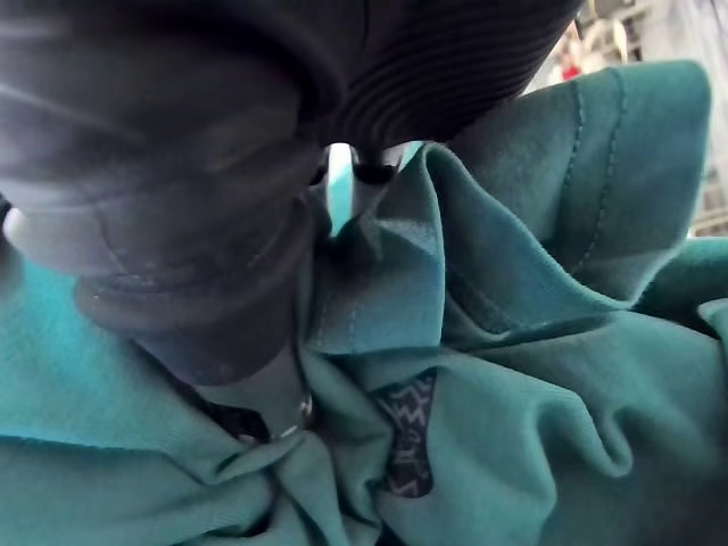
shallower of the spot at pixel (195, 56) and the spot at pixel (356, 349): spot at pixel (195, 56)
the teal cloth seen at (501, 342) camera distance (inches): 3.2
the spot at pixel (300, 460) distance from viewpoint (inches): 3.1
camera depth of the spot at pixel (275, 440) (inches): 3.0
the spot at pixel (327, 143) depth from viewpoint (inches): 2.9
distance from the spot at pixel (327, 143) to the teal cloth seen at (501, 342) (inches): 2.4
the spot at pixel (366, 311) depth (inches): 2.8
the spot at pixel (463, 455) z-depth (inches): 3.0
